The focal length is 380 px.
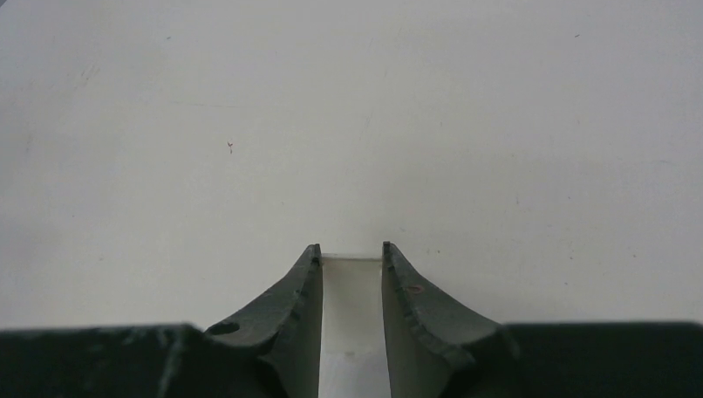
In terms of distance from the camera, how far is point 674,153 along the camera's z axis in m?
0.19

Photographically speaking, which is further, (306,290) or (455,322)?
(306,290)

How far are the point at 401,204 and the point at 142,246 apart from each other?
0.18 meters

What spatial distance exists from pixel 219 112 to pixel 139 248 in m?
0.12

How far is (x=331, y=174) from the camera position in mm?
240

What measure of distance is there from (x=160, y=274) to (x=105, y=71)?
0.25 metres

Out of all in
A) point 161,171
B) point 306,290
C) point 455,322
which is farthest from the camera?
point 161,171

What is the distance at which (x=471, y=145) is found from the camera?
0.22 m

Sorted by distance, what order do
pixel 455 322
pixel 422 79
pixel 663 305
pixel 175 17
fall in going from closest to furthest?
1. pixel 455 322
2. pixel 663 305
3. pixel 422 79
4. pixel 175 17

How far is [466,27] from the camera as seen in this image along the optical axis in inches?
10.36

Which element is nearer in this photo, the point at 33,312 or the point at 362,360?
the point at 362,360

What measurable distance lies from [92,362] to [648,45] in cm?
29.0

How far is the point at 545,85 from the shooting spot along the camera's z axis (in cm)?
22.5

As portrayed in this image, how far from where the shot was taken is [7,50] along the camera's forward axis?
449 millimetres

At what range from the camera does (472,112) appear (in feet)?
0.76

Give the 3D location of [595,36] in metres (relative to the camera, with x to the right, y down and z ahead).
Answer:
(0.151, -0.101, 0.230)

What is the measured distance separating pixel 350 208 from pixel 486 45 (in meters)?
0.14

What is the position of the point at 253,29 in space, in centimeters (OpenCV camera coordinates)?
(-8.8, -15.1, 33.4)

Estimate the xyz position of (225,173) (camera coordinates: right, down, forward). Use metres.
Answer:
(-0.090, -0.018, 0.265)

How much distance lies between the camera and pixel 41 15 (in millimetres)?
469

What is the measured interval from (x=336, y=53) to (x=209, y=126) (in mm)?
113

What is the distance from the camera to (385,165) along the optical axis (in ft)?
0.76

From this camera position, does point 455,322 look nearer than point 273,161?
Yes
